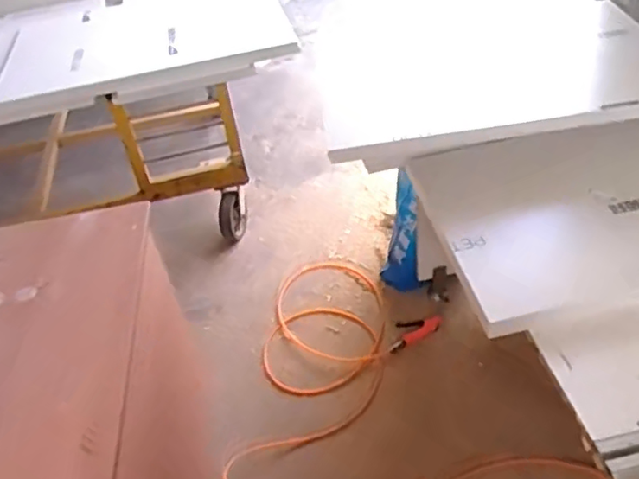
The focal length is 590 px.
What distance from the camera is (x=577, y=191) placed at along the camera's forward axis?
108.2 cm

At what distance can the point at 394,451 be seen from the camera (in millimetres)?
1798

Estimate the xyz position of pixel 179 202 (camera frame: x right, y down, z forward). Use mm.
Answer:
(-492, -131, 2081)

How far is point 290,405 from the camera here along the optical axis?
1.76m

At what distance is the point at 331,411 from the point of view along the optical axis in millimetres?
1727

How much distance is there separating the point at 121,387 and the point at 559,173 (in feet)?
2.77

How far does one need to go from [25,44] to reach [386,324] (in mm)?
1413

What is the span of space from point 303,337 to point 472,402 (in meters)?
0.56

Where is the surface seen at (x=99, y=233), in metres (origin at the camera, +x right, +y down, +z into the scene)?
(-0.443, -0.014, 1.196)

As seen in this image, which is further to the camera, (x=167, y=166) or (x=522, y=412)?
(x=167, y=166)

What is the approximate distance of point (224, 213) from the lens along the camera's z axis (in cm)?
217.6

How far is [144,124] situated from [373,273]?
91.4 centimetres

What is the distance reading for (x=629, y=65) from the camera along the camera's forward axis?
4.387ft

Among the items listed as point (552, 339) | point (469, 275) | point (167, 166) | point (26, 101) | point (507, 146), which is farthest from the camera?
point (167, 166)

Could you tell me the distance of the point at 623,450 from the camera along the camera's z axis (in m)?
0.76

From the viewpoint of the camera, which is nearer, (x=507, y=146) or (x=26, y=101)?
(x=507, y=146)

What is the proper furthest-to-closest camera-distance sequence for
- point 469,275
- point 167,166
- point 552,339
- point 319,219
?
point 319,219 → point 167,166 → point 469,275 → point 552,339

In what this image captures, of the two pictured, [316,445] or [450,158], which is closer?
[450,158]

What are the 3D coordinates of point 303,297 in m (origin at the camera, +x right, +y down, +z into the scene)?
(-0.055, 0.197, 2.031)

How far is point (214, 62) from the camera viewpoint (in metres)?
1.65

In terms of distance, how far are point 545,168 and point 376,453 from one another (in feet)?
3.42

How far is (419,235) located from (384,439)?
2.034 feet

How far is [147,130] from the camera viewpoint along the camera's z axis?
6.326 ft
